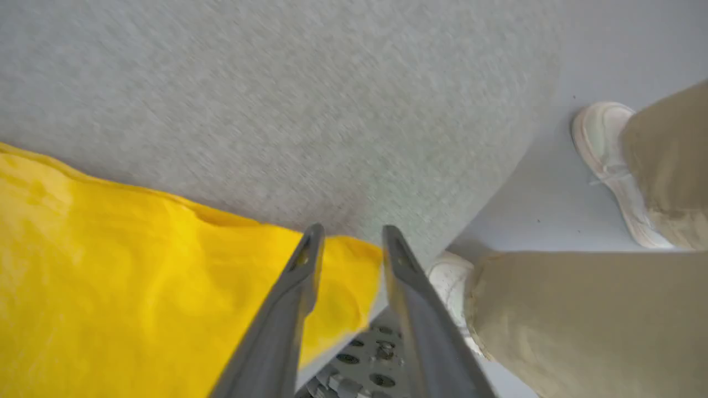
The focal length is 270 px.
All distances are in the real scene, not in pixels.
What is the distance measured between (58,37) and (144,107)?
2.48 inches

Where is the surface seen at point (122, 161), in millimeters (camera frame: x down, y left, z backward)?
(-16, 102, -119)

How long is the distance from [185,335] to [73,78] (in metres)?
0.130

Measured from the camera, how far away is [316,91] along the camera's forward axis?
0.133 metres

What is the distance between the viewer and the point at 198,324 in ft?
0.379

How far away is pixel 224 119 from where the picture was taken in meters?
0.123

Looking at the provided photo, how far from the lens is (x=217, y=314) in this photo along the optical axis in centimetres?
11.7

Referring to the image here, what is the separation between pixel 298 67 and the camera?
0.441 feet

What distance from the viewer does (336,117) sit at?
0.441 ft

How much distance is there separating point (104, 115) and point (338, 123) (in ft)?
0.351

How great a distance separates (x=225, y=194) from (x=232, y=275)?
0.127 ft

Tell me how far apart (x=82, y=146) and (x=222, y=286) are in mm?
90

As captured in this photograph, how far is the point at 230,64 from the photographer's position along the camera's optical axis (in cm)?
12.9

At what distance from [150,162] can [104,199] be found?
0.023m

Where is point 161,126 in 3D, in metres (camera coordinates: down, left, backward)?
(-0.032, 0.085, -0.121)

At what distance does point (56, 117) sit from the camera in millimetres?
120

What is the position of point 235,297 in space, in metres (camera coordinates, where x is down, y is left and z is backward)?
(0.043, 0.051, -0.118)

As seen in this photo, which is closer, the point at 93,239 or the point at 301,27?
the point at 93,239

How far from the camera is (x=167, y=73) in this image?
0.123 meters
